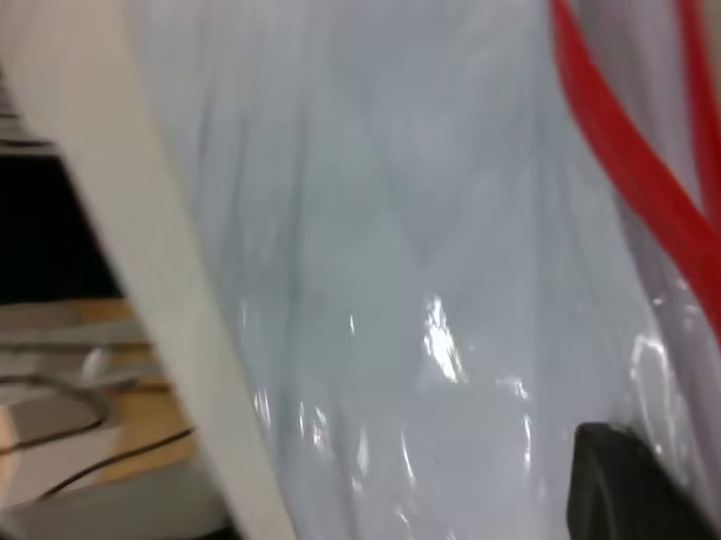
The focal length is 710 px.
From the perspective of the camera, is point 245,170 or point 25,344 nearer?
point 245,170

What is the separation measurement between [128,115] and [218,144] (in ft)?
0.271

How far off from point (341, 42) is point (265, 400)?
141 mm

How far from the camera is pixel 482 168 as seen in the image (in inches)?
7.00

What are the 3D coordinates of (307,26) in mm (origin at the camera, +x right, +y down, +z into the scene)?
(-18, -84, 247)

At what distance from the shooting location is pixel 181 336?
0.337 m

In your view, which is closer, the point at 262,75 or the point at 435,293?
the point at 435,293

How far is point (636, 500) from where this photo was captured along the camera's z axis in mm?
94

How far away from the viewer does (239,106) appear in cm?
28.2

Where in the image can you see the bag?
(375, 225)

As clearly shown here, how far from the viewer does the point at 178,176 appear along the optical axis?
0.323m

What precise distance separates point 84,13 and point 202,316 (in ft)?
0.591

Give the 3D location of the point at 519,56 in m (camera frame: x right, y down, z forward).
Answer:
(0.037, -0.049, 0.167)

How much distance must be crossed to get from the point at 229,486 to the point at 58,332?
70.0cm

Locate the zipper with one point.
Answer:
[621,165]

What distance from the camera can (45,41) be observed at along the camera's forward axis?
0.421m

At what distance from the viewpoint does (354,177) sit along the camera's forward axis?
23.6 centimetres

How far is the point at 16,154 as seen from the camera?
1.074 m

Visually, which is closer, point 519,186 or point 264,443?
point 519,186
